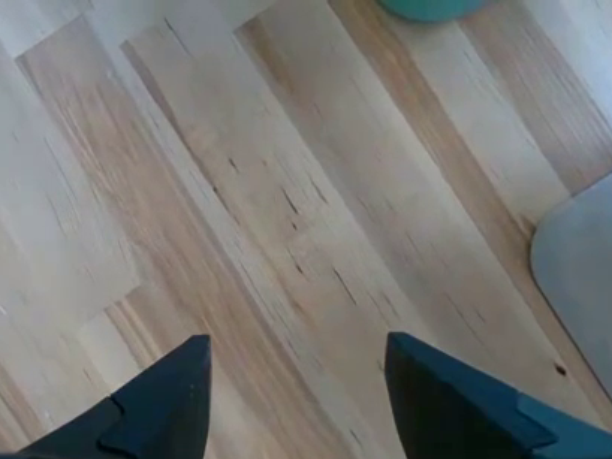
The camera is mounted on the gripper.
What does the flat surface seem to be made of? Light-coloured wood
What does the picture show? A wooden surface seen from above, with two dark gripper fingers at the bottom, part of a green object at the top and a grey rounded object at the right edge.
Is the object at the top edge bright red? No, it's green.
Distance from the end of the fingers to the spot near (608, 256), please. 11.9 cm
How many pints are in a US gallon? There are 8 pints in a US gallon.
